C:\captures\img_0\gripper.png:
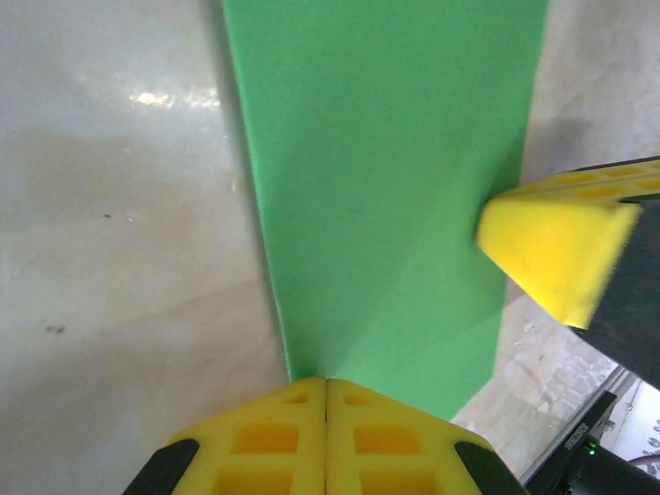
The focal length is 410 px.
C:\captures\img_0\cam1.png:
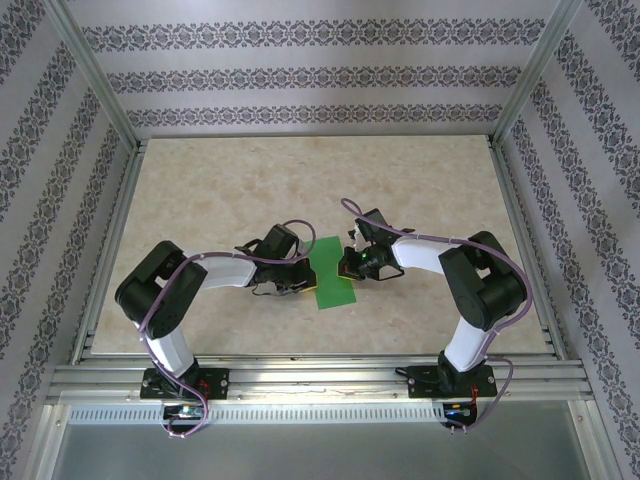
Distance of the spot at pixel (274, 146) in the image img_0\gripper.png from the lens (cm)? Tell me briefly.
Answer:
Around 6.9 centimetres.
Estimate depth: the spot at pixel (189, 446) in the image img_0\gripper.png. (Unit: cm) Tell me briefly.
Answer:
About 6.2 centimetres.
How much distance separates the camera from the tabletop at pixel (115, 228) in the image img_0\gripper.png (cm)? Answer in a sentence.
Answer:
Its depth is about 5.7 centimetres.
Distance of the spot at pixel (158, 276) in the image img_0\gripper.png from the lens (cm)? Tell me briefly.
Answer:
6.4 centimetres, roughly.
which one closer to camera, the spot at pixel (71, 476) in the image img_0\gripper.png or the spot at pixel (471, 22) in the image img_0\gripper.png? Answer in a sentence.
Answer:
The spot at pixel (71, 476) in the image img_0\gripper.png is nearer the lens.
